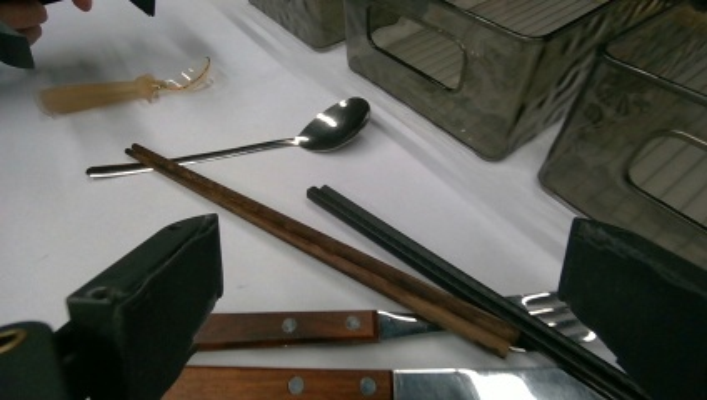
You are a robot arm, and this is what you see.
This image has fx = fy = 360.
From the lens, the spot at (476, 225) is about 188 millimeters away.
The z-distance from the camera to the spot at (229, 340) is 148 millimeters.
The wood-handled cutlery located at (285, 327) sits 151 millimeters from the camera.
